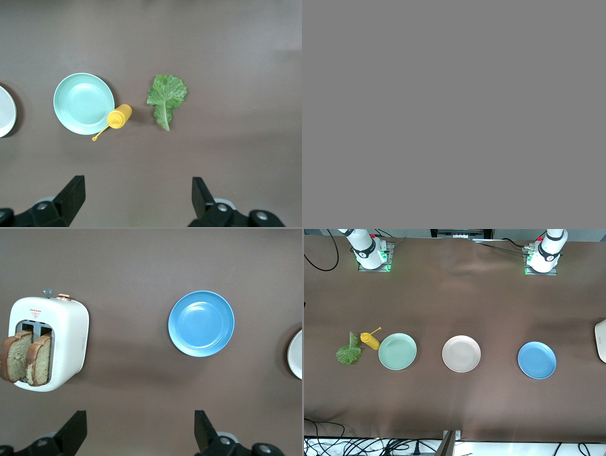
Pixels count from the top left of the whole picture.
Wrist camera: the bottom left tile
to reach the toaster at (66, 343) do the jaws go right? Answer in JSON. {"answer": false}
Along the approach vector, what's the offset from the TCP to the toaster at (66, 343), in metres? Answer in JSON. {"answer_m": 0.271}
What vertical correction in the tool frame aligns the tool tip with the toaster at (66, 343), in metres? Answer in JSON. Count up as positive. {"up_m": 0.042}
